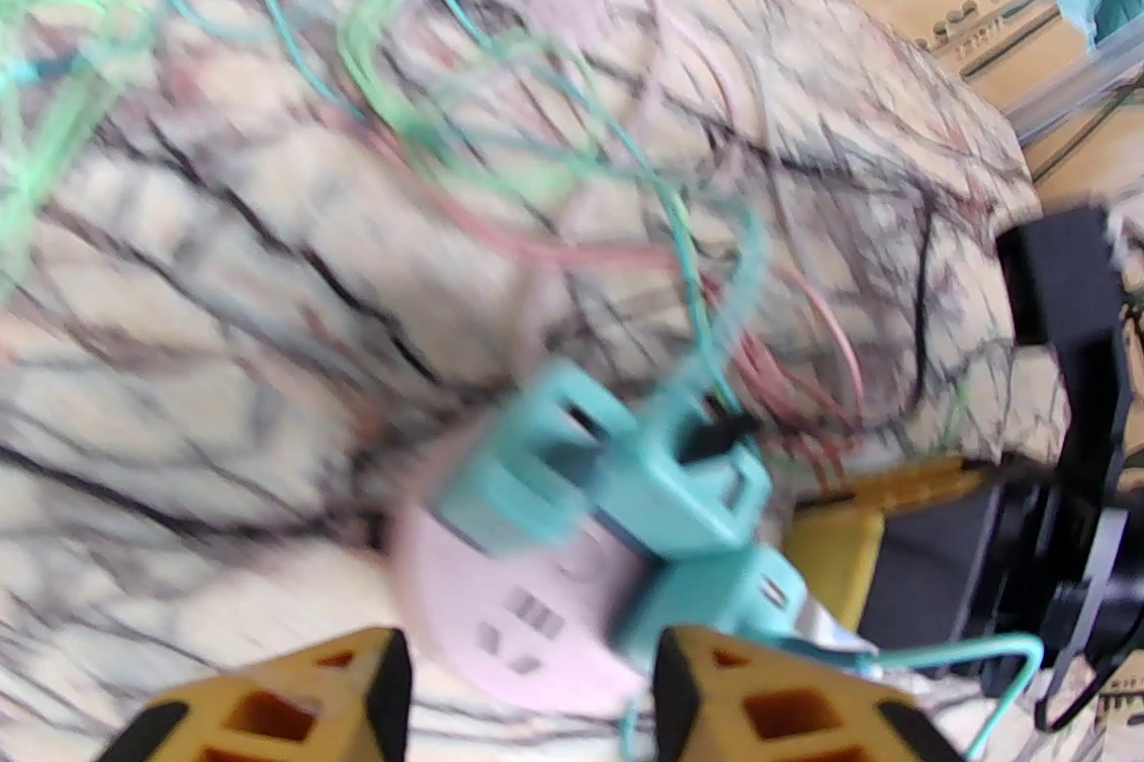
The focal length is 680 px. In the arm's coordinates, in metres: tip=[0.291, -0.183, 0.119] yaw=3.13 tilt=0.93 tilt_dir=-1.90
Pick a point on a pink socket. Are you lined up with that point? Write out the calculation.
Pink socket: pixel (514, 624)
Going straight down, the gripper lands at: (355, 606)
Gap right in the image ≈ 0.037 m
Gap up in the image ≈ -0.004 m
Image right, in the arm's axes = (cos(yaw), sin(yaw)) = (cos(3.13), sin(3.13)) = (-1.000, 0.012)
Image up, in the arm's axes = (-sin(yaw), cos(yaw)) = (-0.012, -1.000)
Move = gap right × image right + gap up × image up = 0.037 × (-1.000, 0.012) + (-0.004) × (-0.012, -1.000) = (-0.037, 0.004) m
Goal = tip + move = (0.291, -0.183) + (-0.037, 0.004) = (0.254, -0.179) m
Length of the move = √((-0.037)² + 0.004²) = 0.037 m
Lined up (within 0.02 m)? 0.037 ≥ 0.02, so no
